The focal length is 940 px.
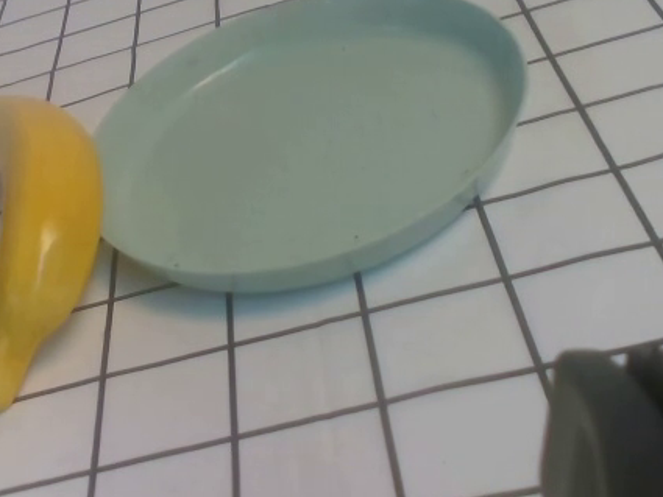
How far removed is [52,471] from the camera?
0.318 metres

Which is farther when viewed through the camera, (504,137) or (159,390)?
(504,137)

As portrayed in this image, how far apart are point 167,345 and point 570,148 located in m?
0.173

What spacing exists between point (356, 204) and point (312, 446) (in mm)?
115

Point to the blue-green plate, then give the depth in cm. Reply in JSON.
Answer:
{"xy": [236, 167], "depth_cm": 42.1}

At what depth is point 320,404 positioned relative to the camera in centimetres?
31.1

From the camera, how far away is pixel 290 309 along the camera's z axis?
1.140ft

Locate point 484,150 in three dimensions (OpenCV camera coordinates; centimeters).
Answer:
(6.1, -3.9, 38.4)

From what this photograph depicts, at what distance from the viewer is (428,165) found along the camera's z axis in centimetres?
38.7

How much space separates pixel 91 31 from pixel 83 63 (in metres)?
0.038

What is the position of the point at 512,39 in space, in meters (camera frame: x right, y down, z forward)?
(0.078, -0.090, 0.417)

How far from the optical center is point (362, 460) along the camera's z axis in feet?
0.955

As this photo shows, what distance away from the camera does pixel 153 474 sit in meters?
0.306

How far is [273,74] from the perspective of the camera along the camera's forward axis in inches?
18.66

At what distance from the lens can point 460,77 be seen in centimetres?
42.8

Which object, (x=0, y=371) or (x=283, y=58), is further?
(x=283, y=58)

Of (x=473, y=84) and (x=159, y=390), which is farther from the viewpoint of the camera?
(x=473, y=84)

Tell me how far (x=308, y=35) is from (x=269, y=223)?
14.4 centimetres
